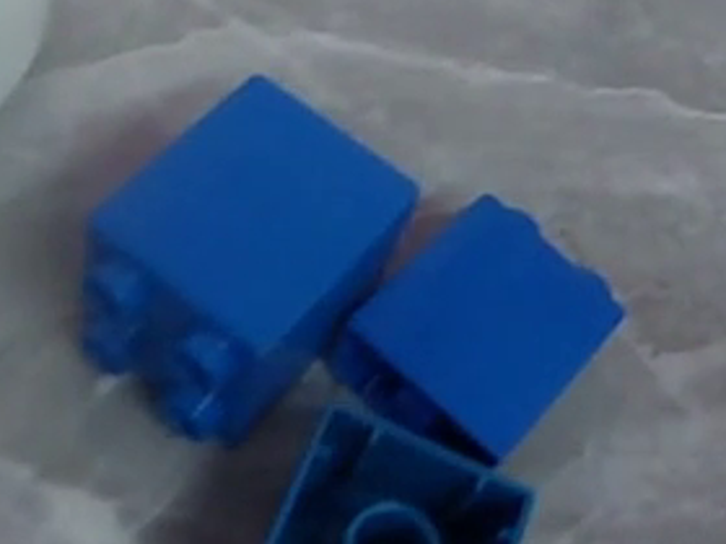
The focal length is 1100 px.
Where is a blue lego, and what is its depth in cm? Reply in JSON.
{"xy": [234, 252], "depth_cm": 14.6}
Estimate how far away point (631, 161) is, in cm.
21.0
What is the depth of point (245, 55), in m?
0.20
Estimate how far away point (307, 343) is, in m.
0.16
